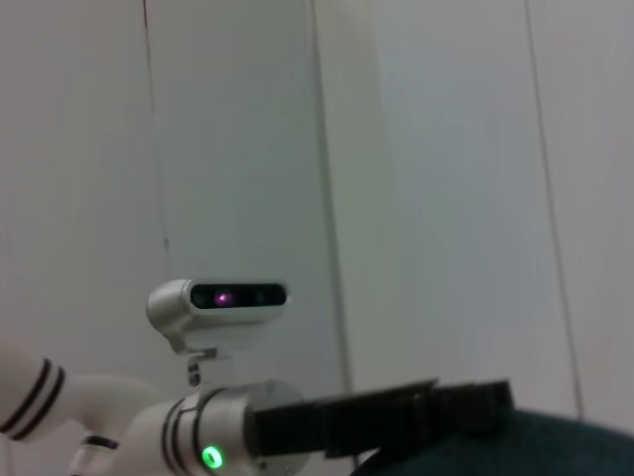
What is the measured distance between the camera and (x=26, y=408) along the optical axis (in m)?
0.460

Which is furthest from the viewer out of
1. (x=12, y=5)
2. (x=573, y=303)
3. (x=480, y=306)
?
(x=12, y=5)

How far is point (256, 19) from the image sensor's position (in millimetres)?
1505

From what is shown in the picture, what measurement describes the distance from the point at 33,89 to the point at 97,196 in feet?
0.869

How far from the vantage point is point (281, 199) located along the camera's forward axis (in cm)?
151.2

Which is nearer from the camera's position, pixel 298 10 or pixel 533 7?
pixel 533 7

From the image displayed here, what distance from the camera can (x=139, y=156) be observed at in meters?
1.471

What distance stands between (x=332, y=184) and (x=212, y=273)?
341 mm

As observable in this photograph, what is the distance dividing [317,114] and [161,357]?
26.05 inches

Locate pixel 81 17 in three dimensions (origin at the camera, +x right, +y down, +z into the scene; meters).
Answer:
(-0.519, -0.485, 1.456)

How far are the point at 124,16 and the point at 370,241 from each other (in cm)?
75.3

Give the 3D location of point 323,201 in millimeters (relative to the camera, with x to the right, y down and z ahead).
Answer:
(15, -85, 1521)

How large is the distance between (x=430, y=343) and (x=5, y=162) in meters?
1.004

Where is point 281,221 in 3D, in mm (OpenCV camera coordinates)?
(-83, -39, 1513)

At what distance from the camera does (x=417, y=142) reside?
970mm

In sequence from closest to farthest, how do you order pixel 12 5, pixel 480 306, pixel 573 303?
1. pixel 573 303
2. pixel 480 306
3. pixel 12 5

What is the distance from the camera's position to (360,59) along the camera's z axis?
1266 millimetres

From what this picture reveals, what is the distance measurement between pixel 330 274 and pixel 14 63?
836mm

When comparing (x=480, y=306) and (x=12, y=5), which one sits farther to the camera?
(x=12, y=5)

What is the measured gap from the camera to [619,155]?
1.997 ft

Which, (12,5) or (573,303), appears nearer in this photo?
(573,303)

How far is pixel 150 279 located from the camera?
148.0 centimetres

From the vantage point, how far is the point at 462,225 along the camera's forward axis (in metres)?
0.879
